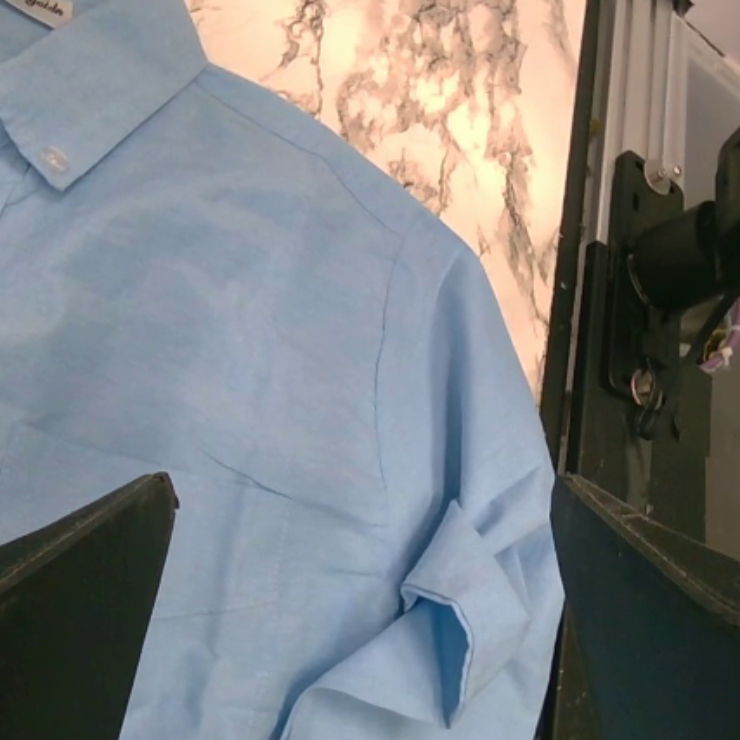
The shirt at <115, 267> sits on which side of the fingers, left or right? Left
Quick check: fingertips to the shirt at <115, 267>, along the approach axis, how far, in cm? 13.9 cm
